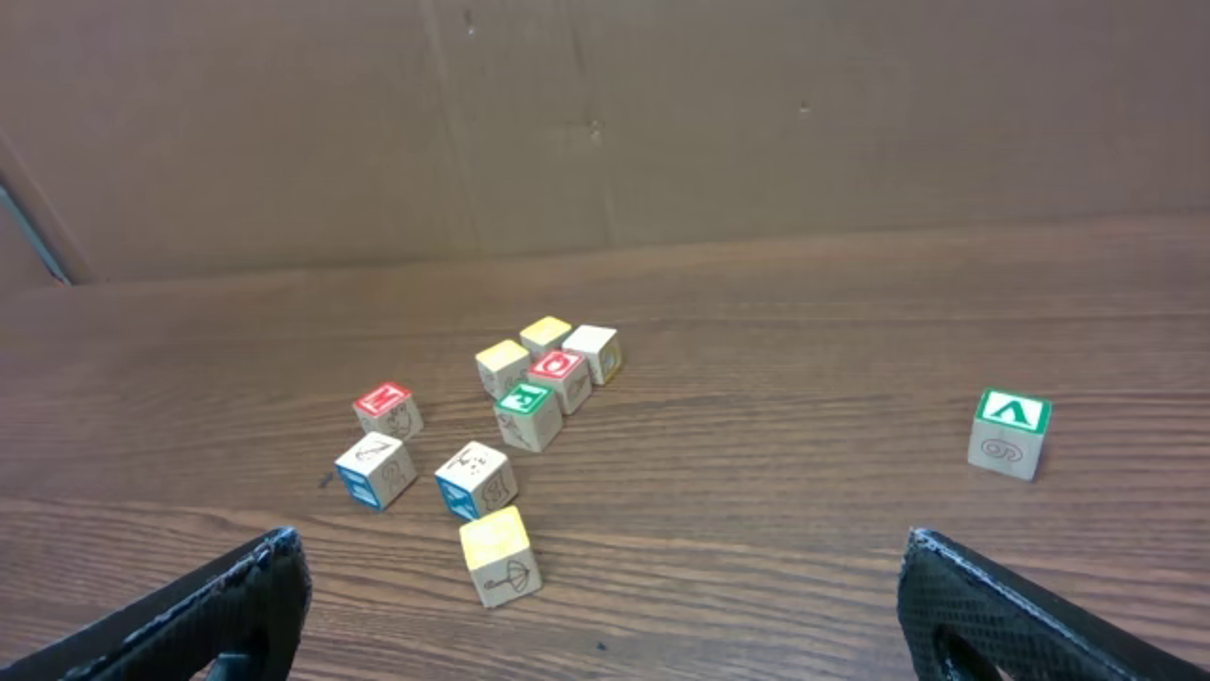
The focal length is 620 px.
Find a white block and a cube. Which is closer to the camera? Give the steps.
White block: at (375, 470), depth ≈ 35.3 cm
Cube: at (498, 551), depth ≈ 28.5 cm
Comparison: 28.5 < 35.3
Closer to the camera: cube
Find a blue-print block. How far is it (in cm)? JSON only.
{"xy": [460, 502], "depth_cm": 33.8}
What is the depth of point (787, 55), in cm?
51.7
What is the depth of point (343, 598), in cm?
31.4
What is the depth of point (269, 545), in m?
0.085
